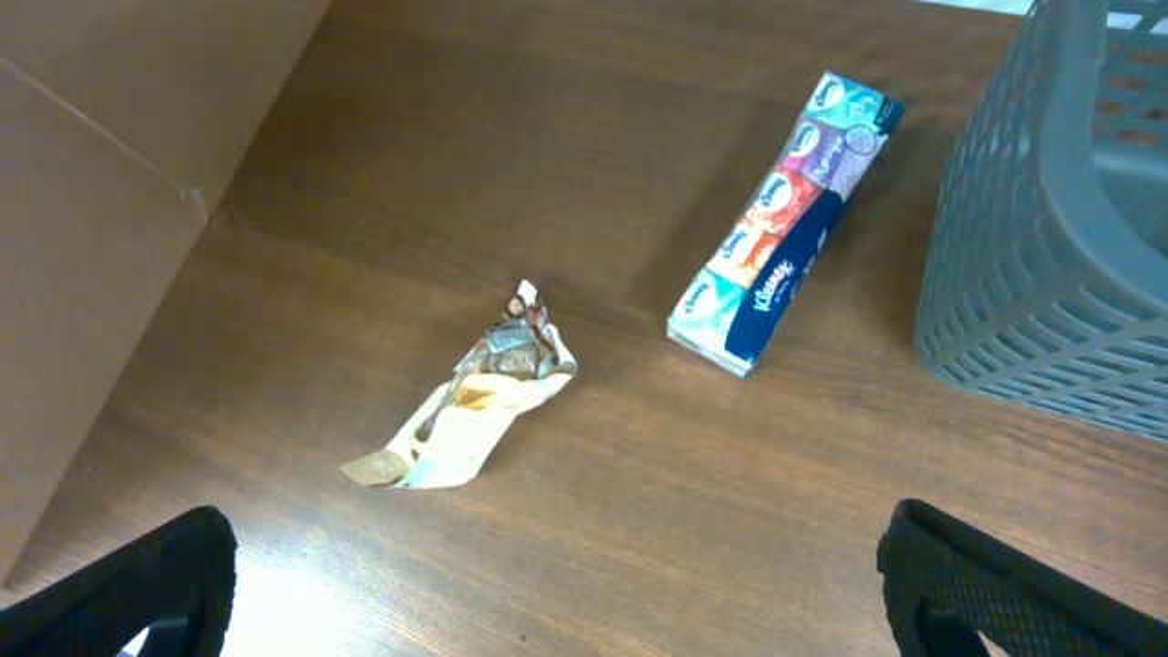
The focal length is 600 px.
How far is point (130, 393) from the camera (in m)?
0.56
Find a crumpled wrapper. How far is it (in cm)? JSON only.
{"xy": [471, 411], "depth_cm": 45.4}
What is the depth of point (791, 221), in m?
0.47
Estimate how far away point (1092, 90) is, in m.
0.23
